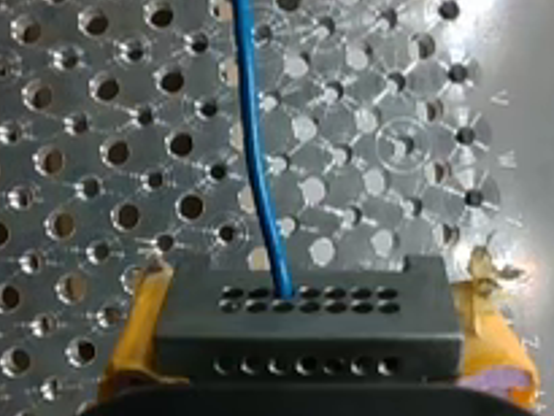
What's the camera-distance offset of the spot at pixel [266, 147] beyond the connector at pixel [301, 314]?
The gap is 5.8 inches.

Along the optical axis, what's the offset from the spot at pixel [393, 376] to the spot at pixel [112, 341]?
About 5.7 inches.

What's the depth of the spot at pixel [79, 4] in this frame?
10.0 inches from the camera.

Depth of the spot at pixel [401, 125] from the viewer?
I'd estimate 10.2 inches.

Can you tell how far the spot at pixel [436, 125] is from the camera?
The camera is 10.2 inches from the spot at pixel [436, 125].

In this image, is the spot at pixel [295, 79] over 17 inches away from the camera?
No.

